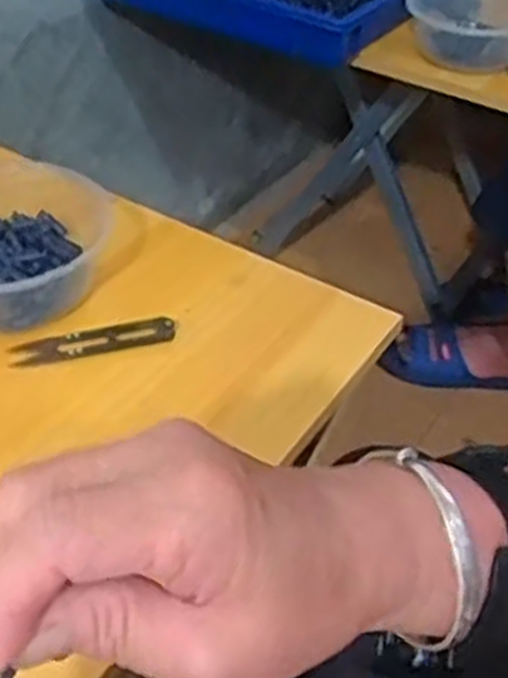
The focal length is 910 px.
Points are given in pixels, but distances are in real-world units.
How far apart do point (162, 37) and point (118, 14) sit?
8.7cm

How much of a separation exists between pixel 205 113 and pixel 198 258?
663 mm

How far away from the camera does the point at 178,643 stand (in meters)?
0.238

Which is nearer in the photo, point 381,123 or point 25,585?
point 25,585

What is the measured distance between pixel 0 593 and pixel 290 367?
0.357 m

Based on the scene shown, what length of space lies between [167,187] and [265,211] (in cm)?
20.9

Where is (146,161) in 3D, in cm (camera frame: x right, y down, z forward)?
(-14.5, -23.8, 121.1)

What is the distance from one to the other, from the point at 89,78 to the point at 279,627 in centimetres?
92.5

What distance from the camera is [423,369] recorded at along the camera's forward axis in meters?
1.167

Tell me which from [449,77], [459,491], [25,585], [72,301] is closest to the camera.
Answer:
[25,585]

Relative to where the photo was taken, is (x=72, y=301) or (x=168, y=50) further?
(x=168, y=50)

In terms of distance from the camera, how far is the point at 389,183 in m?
1.111

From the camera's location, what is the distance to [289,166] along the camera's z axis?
4.670 feet

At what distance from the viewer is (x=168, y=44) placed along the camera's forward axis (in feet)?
3.632

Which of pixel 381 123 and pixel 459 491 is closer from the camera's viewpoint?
pixel 459 491

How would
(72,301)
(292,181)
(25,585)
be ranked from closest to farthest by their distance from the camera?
(25,585)
(72,301)
(292,181)

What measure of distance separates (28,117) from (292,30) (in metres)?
0.353

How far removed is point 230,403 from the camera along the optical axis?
0.559 metres

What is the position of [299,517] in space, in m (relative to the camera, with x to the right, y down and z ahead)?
(0.012, 0.047, 0.245)

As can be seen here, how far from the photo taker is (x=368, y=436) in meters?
1.122

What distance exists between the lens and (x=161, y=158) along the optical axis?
48.73 inches

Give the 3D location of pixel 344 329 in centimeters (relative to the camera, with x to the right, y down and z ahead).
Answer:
(5.8, -0.6, 58.5)

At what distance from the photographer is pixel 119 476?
0.234m
